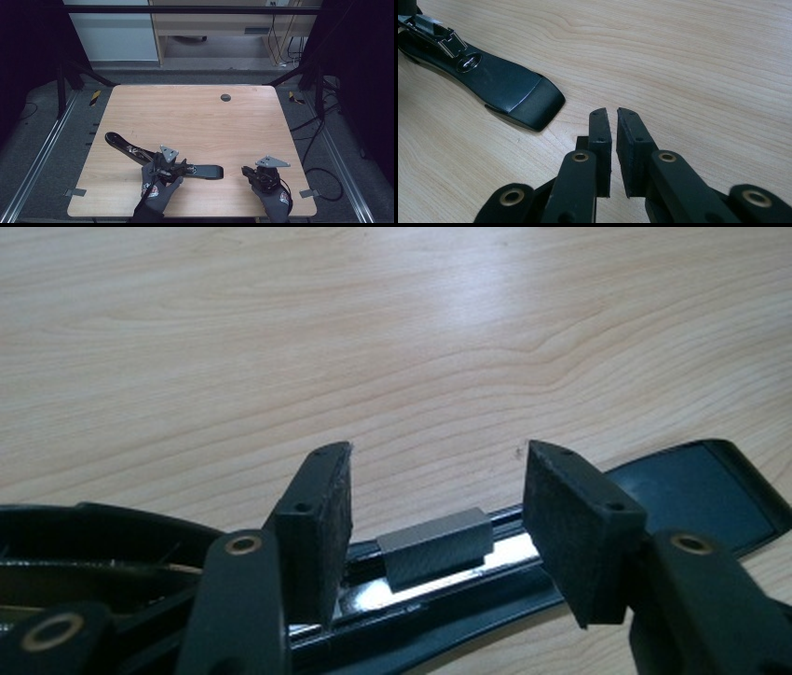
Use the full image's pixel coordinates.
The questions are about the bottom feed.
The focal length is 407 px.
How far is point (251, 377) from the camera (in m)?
0.214
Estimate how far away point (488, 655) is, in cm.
14.6
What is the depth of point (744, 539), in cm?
15.2
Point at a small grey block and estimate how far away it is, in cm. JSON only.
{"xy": [434, 544], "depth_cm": 12.1}
